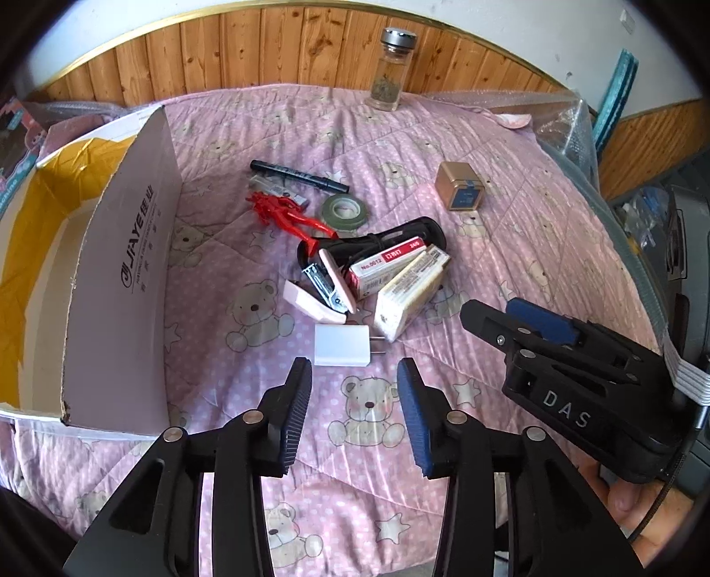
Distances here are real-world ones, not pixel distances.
Between the spot at pixel x=424, y=335 and the spot at pixel x=485, y=499, how far is it?
Answer: ~7.8 in.
What's the depth of the spot at pixel x=223, y=313 in this frame?
Answer: ~8.6 in.
What is the depth value of the spot at pixel x=485, y=499?
Answer: ~1.7 in.
Of the two, the spot at pixel x=360, y=299 and the spot at pixel x=452, y=186, which is closest to the camera?
Answer: The spot at pixel x=360, y=299.
What's the depth to the spot at pixel x=424, y=335?
Answer: ~9.4 in.
